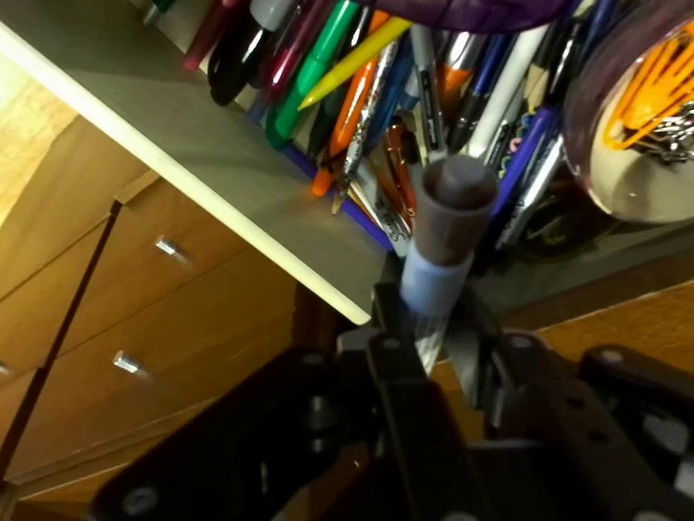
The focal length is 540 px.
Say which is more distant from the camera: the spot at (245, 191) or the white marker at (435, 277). The spot at (245, 191) is the farther one.
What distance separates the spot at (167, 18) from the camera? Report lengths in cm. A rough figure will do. About 26 cm.
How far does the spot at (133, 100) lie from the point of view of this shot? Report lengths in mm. It's roughly 234 mm from the lens.
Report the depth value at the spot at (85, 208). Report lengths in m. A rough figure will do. Around 0.82 m.
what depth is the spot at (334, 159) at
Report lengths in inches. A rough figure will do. About 12 in from the camera.
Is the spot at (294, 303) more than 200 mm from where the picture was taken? yep
